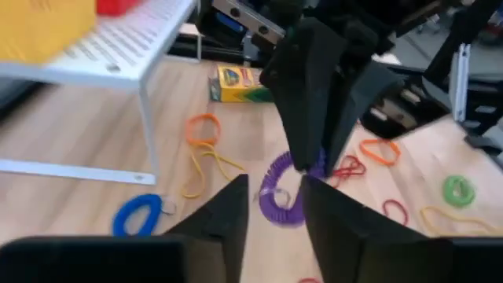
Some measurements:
**Question:** With respect to the gripper, is the yellow basket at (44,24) located on the left or on the right?
**Answer:** left

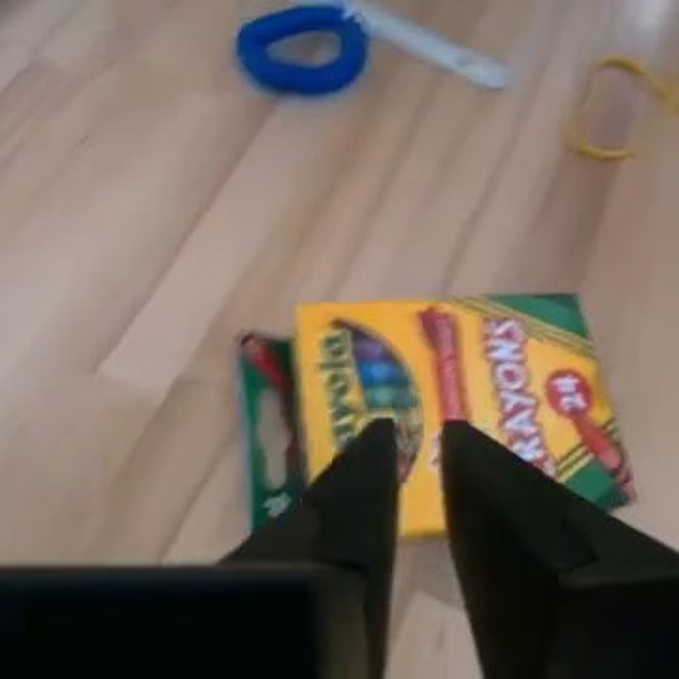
**Question:** With respect to the gripper, is the yellow crayon box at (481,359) located on the left or on the right?
**Answer:** right

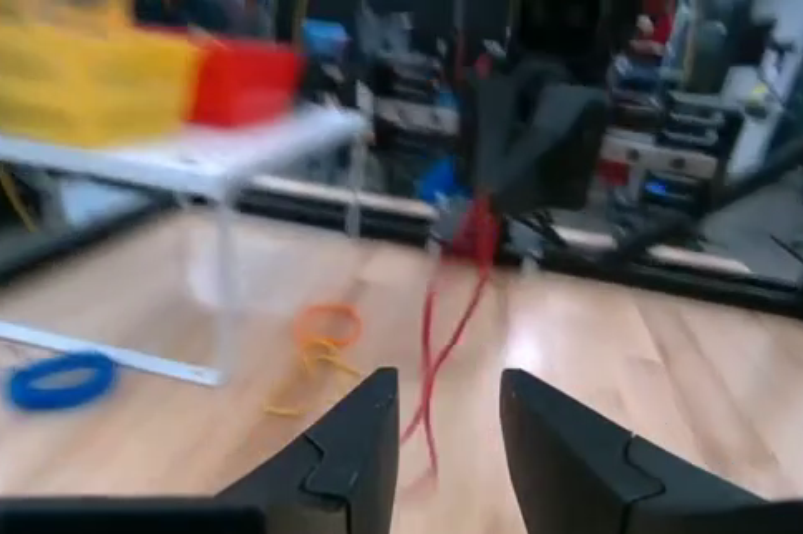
**Question:** With respect to the gripper, is the red basket at (251,68) located on the left or on the right?
**Answer:** left

